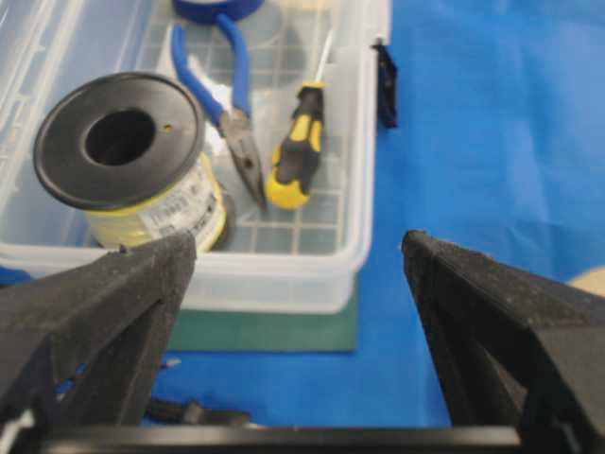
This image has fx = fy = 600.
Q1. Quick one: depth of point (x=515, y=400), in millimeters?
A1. 123mm

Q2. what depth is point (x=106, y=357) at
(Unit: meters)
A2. 0.132m

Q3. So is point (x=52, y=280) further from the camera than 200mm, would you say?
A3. No

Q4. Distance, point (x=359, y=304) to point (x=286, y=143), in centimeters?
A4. 10.2cm

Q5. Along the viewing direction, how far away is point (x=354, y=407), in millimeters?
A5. 304mm

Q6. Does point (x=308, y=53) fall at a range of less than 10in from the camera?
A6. No

